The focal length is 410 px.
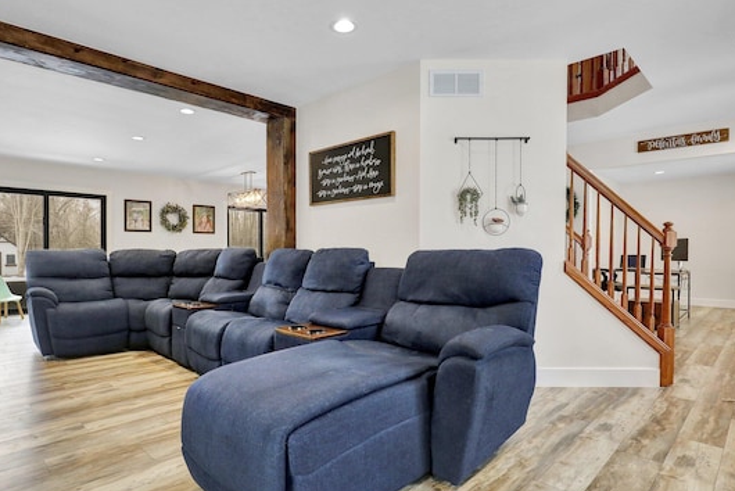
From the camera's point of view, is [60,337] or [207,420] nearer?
[207,420]

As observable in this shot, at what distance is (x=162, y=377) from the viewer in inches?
127

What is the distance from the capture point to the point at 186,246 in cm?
833

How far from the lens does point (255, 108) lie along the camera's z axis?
4.04 metres

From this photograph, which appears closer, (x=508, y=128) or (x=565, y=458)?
(x=565, y=458)

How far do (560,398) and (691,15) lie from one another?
2.66 m

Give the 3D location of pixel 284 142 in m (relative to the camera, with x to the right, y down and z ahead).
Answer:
(-0.87, -1.08, 4.27)

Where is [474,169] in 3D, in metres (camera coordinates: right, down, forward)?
(0.84, -0.60, 3.33)

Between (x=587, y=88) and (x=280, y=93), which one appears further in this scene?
(x=587, y=88)

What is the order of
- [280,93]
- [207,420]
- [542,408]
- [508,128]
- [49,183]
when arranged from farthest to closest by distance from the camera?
[49,183] → [280,93] → [508,128] → [542,408] → [207,420]

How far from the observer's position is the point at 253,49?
306cm

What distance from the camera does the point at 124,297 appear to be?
14.6ft

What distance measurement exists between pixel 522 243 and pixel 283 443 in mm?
2571

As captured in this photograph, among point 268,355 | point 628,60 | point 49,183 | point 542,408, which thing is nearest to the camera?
point 268,355

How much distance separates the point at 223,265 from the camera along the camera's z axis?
4277 millimetres

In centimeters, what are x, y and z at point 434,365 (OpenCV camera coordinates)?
(31, 57, 197)

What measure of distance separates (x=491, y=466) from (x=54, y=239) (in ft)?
25.0

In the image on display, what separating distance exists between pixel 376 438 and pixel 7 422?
2.31 m

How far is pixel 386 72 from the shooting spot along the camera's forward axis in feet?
11.5

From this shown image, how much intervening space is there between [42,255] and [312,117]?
3.19 metres

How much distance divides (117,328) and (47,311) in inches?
24.1

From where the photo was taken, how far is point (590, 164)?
20.8ft

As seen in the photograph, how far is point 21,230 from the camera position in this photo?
638cm
